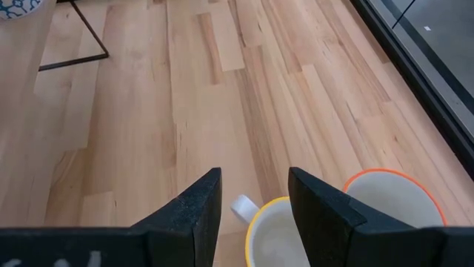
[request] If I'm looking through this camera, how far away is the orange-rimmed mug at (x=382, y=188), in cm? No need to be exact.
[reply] 23 cm.
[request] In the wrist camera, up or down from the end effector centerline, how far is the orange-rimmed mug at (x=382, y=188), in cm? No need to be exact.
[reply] Should be 7 cm down.
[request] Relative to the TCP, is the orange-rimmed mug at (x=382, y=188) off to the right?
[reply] Yep.
